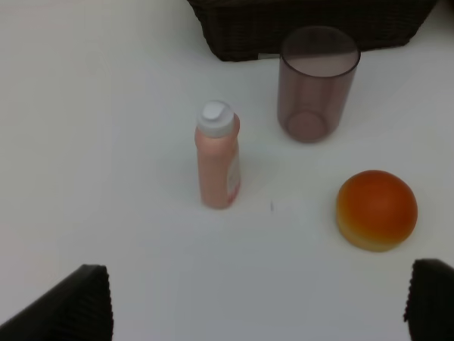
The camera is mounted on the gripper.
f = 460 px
[request] With the camera's rightward direction counted as positive, is the sideways correction the gripper needs to line up with the fruit at [376, 210] negative or positive?
[reply] positive
[request] Reading across the image the way English is read, which one comes earlier, the fruit at [376, 210] or the pink bottle at [218, 158]?
[reply] the pink bottle
